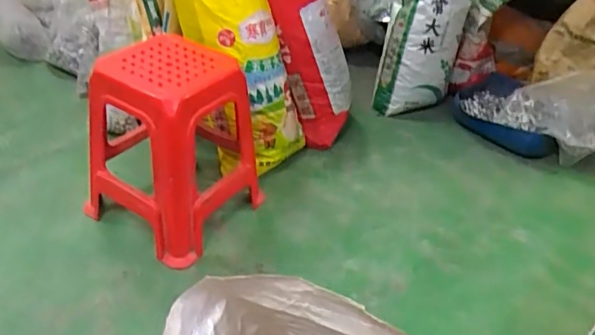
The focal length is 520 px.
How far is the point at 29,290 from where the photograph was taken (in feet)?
4.354

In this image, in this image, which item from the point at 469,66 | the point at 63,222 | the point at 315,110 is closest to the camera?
the point at 63,222

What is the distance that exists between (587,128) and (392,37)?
80.4cm

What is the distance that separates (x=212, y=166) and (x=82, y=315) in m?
0.747

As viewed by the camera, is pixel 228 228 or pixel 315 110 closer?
pixel 228 228

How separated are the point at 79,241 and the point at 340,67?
1.114 metres

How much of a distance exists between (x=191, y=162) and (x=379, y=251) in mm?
680

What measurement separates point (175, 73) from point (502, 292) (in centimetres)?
109.4

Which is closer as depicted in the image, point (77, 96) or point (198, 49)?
point (198, 49)

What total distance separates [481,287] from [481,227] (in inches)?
12.36

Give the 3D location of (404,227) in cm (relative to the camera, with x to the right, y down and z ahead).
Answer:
(35.6, 20.0, 174.5)

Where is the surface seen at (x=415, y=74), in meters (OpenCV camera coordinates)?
(0.500, -0.394, 2.218)

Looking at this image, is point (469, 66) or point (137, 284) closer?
point (137, 284)

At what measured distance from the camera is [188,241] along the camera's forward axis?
4.682ft

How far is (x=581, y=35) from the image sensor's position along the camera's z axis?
2039 millimetres

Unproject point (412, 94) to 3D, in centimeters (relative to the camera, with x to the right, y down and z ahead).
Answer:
(49.4, -31.3, 225.2)

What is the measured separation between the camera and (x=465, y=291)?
4.975ft

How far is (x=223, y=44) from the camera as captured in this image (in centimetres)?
166.6

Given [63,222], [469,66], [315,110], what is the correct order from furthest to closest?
1. [469,66]
2. [315,110]
3. [63,222]

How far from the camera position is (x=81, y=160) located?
179.1 centimetres

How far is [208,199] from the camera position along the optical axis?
151.2 cm

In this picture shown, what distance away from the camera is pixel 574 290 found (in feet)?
4.892

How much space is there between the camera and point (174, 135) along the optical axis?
4.215ft
